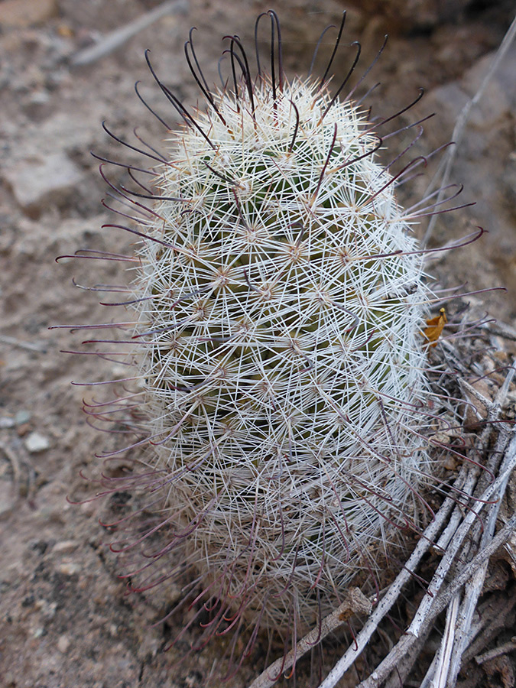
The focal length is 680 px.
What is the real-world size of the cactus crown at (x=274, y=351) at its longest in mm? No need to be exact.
100
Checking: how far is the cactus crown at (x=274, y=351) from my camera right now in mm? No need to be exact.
105
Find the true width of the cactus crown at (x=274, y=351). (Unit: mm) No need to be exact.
46
